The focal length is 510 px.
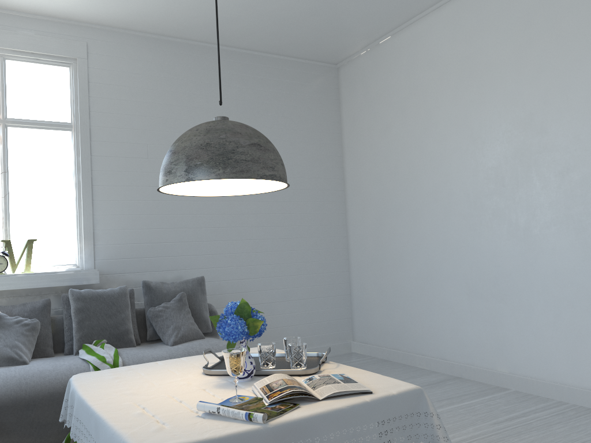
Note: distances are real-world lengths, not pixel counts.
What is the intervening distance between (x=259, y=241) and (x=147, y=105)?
1.92 metres

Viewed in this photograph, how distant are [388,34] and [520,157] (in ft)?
7.45

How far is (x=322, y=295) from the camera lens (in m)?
6.30

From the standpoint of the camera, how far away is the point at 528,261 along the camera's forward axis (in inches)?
169

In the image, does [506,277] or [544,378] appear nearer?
[544,378]

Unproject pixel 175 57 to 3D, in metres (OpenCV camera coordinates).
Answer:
(-1.30, -1.88, 5.57)

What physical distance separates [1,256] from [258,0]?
10.7 feet

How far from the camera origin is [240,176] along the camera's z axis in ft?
6.83

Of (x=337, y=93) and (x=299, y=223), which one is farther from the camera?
(x=337, y=93)

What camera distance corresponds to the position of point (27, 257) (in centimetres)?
465

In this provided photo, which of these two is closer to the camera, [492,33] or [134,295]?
[492,33]

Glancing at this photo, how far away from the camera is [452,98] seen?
16.3 feet

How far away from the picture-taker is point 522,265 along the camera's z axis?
4354mm

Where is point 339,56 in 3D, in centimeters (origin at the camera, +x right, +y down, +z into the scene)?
(55, -216, 634)

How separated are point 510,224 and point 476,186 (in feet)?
1.67

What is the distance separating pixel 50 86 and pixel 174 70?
1.26 metres

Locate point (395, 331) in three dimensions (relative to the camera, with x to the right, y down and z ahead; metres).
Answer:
(1.12, 1.14, 5.78)

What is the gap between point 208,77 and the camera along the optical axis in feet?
18.8

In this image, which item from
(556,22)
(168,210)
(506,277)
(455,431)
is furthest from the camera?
(168,210)

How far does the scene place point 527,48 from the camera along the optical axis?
4.26m

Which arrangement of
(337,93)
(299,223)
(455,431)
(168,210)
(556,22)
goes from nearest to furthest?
(455,431), (556,22), (168,210), (299,223), (337,93)

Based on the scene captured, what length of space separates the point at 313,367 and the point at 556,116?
2.97 metres

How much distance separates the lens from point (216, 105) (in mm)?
5771
